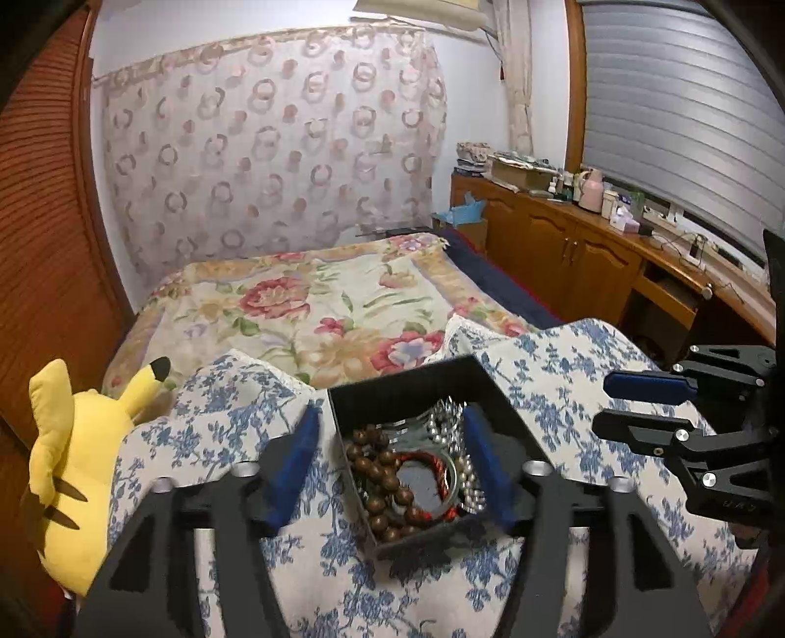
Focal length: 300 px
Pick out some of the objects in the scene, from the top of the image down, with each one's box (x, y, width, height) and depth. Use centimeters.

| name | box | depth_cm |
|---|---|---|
| cardboard box | [491, 160, 62, 31] | 143.3 |
| blue plastic bag | [435, 192, 52, 34] | 176.6 |
| wooden cabinet | [507, 207, 69, 105] | 145.7 |
| tissue box | [610, 215, 29, 19] | 103.6 |
| cardboard box | [432, 217, 56, 38] | 177.2 |
| wooden cabinet | [557, 227, 84, 97] | 113.2 |
| floral bedspread | [104, 233, 430, 164] | 89.1 |
| floral bedspread | [109, 317, 646, 321] | 15.3 |
| black box | [328, 355, 220, 203] | 25.1 |
| red cord bracelet | [396, 451, 62, 71] | 21.8 |

